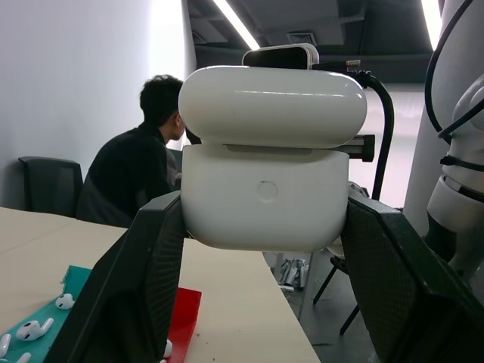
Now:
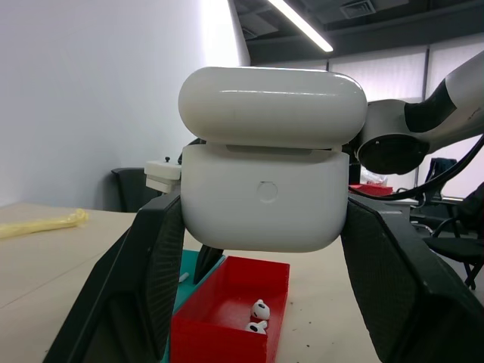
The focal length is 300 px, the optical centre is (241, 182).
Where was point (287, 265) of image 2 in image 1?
[199, 293]
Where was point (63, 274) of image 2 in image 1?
out of view
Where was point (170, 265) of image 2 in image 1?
on the gripper
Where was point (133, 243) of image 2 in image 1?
on the gripper
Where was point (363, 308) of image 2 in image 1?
on the gripper
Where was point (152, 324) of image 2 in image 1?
on the gripper
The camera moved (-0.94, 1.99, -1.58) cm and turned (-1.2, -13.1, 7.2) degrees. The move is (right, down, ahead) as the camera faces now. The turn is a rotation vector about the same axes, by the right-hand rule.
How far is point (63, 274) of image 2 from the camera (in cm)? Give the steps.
Match in image 1: out of view, so can't triangulate
Estimated depth ≈ 39.5 cm
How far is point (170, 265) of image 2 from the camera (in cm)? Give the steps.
Match in image 1: it moves with the camera, so can't triangulate
Estimated depth ≈ 7.8 cm
